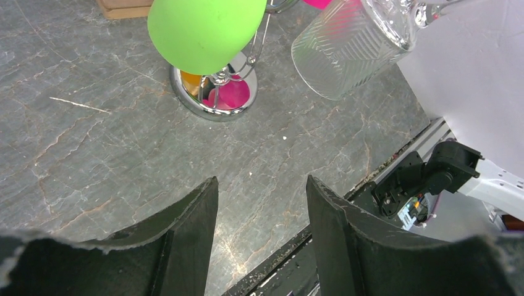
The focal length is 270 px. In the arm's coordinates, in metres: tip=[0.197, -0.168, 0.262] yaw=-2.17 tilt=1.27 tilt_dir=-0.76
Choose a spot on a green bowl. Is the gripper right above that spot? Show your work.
Green bowl: at (202, 30)
Spot straight below the gripper: (182, 220)
Offset right in the picture ≈ -0.036 m (as if seen from straight overhead; perspective puts the point's pixel right of the landing spot)
Offset up in the picture ≈ 0.113 m
Picture right, in the arm's axes = (cos(yaw), sin(yaw)) = (cos(-2.17), sin(-2.17)) = (-0.564, -0.826)
Picture up, in the arm's axes = (-sin(yaw), cos(yaw)) = (0.826, -0.564)
Move = offset right × picture right + offset up × picture up = -0.036 × (-0.564, -0.826) + 0.113 × (0.826, -0.564) = (0.114, -0.034) m
Target = tip + move = (0.197, -0.168) + (0.114, -0.034) = (0.311, -0.202) m
Length of the move = √(0.114² + (-0.034)²) = 0.119 m
Lined up (within 0.02 m)? 0.119 ≥ 0.02, so no
